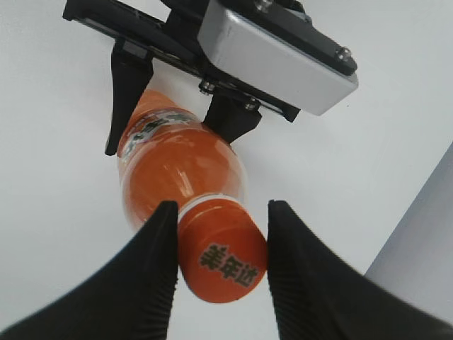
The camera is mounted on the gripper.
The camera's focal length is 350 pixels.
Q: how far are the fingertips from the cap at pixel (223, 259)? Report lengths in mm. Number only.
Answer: 18
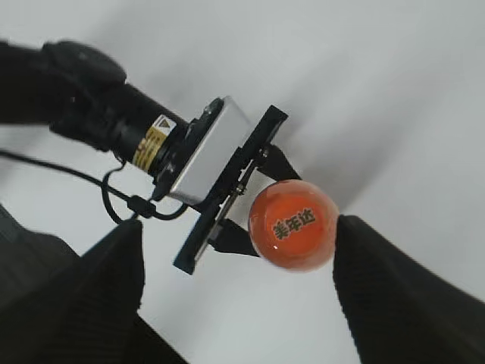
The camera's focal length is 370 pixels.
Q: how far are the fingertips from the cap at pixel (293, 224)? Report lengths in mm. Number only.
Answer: 65
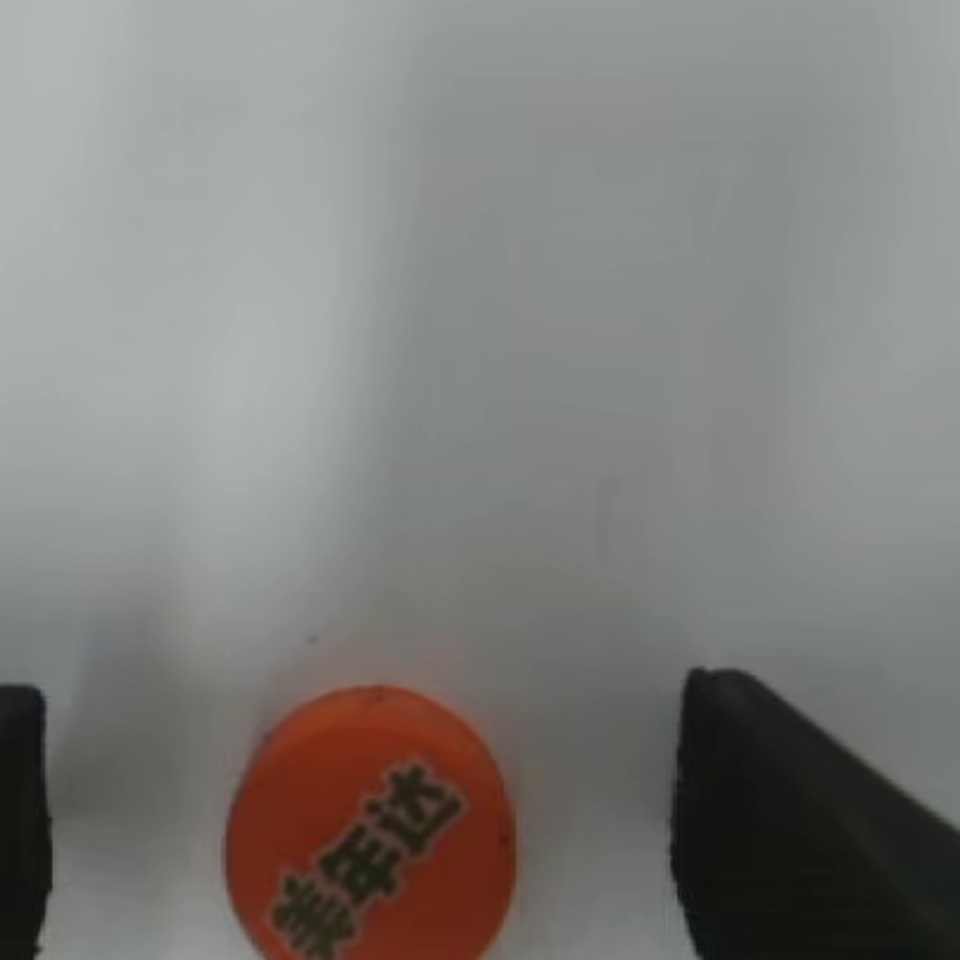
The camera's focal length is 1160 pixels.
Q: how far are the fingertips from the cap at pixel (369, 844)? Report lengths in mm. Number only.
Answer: 13
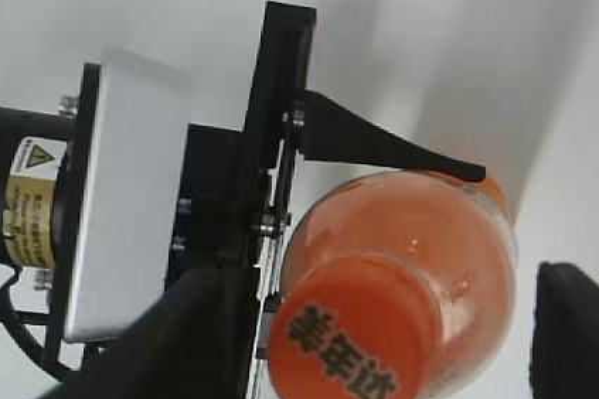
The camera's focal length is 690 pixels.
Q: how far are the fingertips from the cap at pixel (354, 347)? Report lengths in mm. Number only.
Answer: 7
